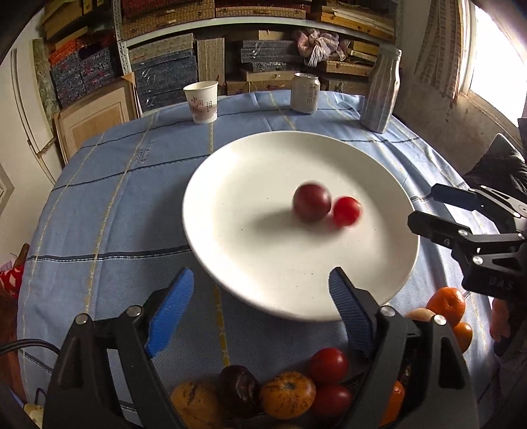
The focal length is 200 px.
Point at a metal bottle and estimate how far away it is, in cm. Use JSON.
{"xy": [382, 89], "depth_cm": 30.5}
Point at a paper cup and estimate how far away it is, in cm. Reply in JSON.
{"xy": [201, 102], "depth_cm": 34.1}
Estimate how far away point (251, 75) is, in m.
1.003
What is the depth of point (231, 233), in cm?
19.8
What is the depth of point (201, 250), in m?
0.156
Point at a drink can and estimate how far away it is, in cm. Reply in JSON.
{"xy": [306, 92], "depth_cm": 36.9}
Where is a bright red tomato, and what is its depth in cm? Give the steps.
Position in the image: (346, 211)
Edge pixels: (344, 196), (349, 226)
Size in pixels = √((349 - 344)² + (226 - 196)²) = 30 px
Physical size ≈ 3.0 cm
Distance from the camera = focal length · physical size / size in pixels = 200 · 3.0 / 30 = 20.0 cm
